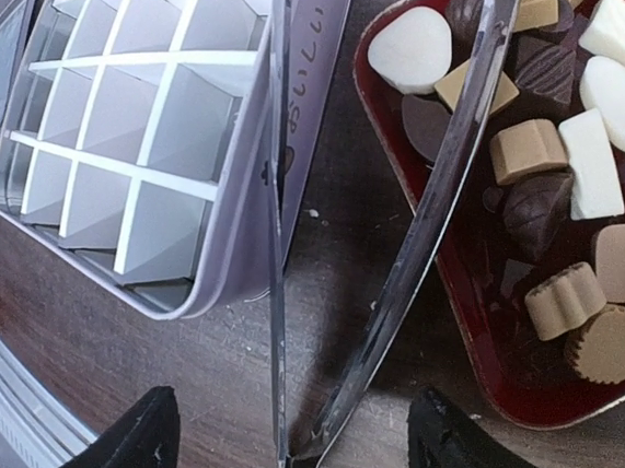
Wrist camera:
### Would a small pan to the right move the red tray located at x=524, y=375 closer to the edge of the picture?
no

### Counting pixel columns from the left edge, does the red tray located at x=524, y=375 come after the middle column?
yes

